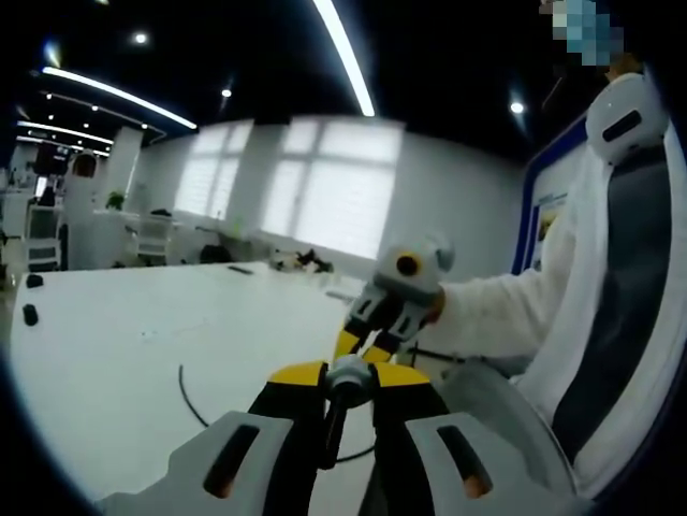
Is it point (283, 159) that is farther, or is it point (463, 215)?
point (283, 159)

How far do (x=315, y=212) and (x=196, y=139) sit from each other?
9.733 ft

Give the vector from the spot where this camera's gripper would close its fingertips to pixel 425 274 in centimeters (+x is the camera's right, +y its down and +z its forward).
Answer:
(8.2, -4.3, 11.9)

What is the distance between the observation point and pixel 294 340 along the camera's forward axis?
2.250 ft

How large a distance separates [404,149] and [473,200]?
99.4 cm

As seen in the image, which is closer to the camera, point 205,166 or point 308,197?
point 308,197

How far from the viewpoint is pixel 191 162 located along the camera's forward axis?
123.23 inches

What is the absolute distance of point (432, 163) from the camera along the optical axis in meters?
2.31

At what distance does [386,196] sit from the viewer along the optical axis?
2467 millimetres

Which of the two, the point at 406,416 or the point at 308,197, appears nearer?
the point at 406,416

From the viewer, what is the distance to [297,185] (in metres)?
2.70

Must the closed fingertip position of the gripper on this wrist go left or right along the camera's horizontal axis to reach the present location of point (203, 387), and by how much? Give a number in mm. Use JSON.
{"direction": "left", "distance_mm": 294}

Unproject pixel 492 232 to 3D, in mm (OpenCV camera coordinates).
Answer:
(1642, -313, 2180)

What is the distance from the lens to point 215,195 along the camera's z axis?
300.1 centimetres

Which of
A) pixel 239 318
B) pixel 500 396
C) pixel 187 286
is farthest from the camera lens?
pixel 187 286

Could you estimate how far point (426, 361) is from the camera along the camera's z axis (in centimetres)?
223.2

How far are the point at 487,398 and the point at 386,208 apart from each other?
2392 mm

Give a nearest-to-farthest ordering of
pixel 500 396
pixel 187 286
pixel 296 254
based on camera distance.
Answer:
pixel 500 396 → pixel 187 286 → pixel 296 254

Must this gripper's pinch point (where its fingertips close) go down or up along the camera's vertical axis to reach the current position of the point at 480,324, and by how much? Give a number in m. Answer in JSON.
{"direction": "down", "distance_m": 0.037}

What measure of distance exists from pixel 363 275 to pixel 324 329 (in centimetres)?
176.4

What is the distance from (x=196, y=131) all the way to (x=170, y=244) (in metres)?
2.45

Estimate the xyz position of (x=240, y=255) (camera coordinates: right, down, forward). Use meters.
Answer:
(-1.231, -0.061, 2.453)

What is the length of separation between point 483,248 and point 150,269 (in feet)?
9.42

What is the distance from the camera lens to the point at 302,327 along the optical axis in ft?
2.65

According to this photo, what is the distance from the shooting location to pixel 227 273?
3.932 feet

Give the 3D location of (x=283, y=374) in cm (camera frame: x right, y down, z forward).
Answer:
(-2.7, 5.0, 8.8)

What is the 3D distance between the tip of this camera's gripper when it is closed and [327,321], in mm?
832
